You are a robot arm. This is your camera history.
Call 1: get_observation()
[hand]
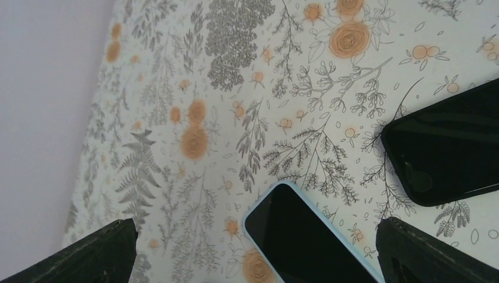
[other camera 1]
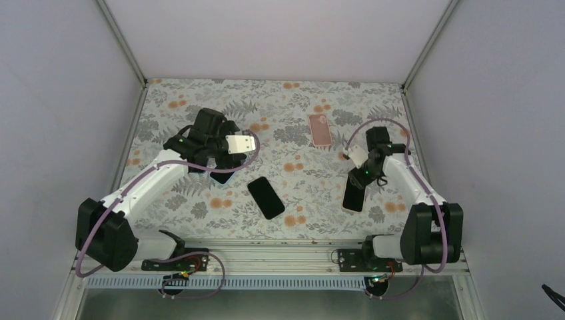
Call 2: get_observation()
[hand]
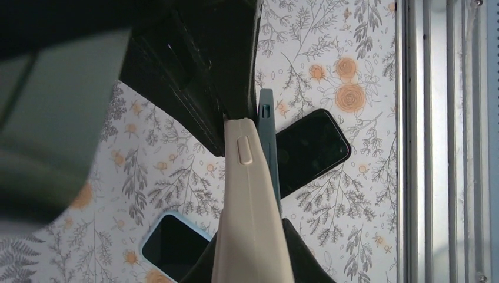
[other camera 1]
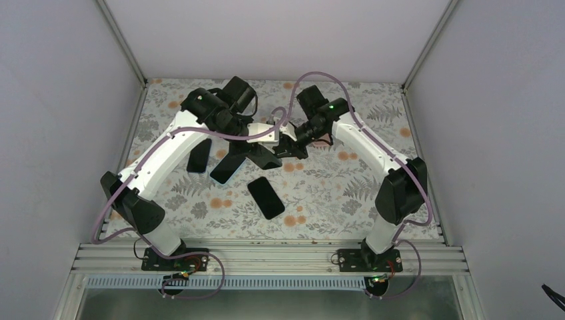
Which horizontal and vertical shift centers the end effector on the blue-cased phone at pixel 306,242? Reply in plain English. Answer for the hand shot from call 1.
For the TCP to aim directly at the blue-cased phone at pixel 306,242, the required in-plane correction is 5 centimetres right and 12 centimetres down.
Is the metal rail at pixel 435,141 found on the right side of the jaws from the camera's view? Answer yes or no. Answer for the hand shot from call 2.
Yes
